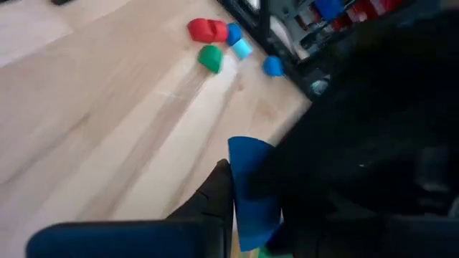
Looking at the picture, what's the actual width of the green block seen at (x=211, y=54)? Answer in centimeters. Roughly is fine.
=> 4 centimeters.
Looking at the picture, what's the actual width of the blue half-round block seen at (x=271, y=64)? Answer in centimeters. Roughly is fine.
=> 4 centimeters.
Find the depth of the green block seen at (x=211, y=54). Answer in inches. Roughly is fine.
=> 13 inches.
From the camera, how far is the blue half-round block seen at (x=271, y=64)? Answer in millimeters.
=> 454 millimeters.
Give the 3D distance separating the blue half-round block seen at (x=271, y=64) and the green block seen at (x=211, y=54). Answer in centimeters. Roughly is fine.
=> 16 centimeters.
